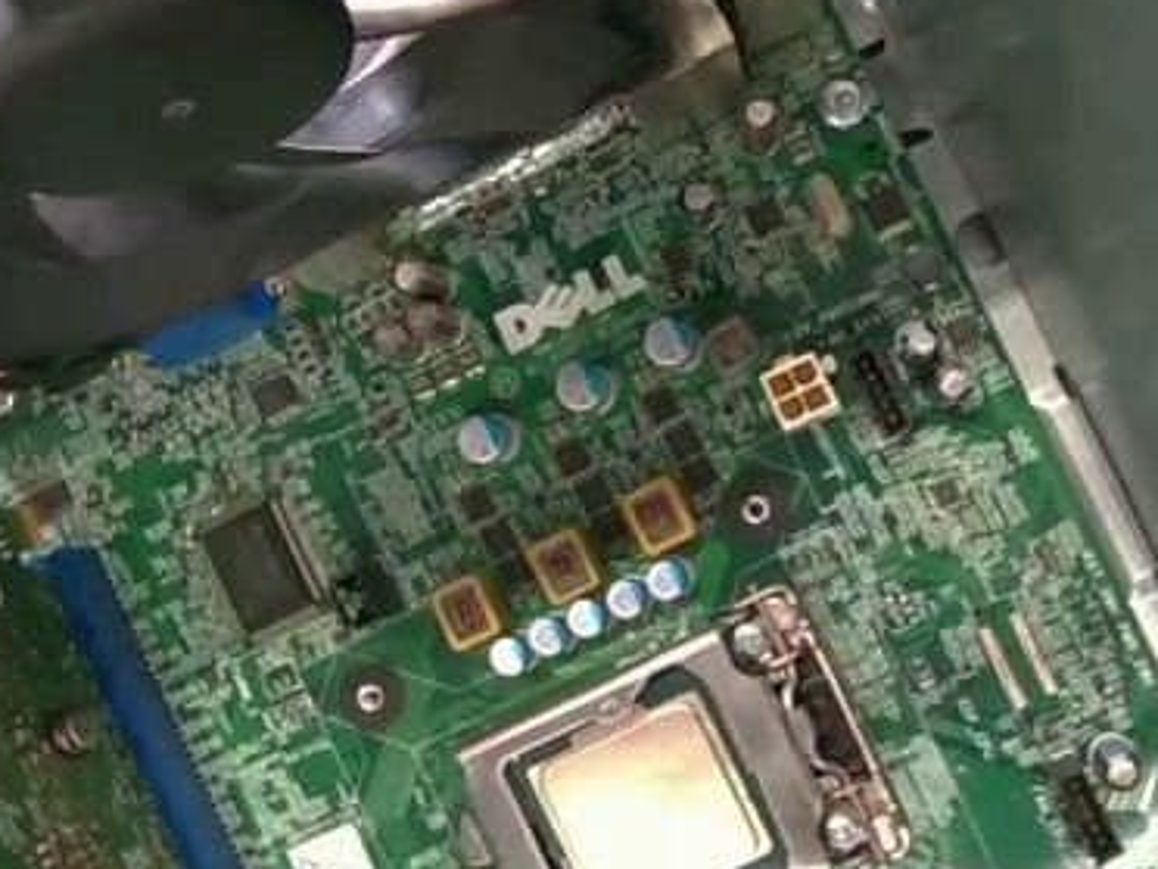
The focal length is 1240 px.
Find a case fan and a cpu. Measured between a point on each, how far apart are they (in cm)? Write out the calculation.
Case fan: pixel (138, 42), depth ~ 10.6 cm
Cpu: pixel (649, 808), depth ~ 20.8 cm
Gap in the image plane ~ 9.9 cm
Depth gap = 20.8 - 10.6 = 10.2 cm
Total distance = sqrt(gap in the image plane**2 + depth gap**2) = sqrt(9.9**2 + 10.2**2) = 14.2 cm
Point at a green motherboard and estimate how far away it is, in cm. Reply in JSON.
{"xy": [698, 453], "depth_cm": 21.2}
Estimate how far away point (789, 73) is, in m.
0.211
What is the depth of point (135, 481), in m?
0.219
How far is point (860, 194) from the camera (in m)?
0.211
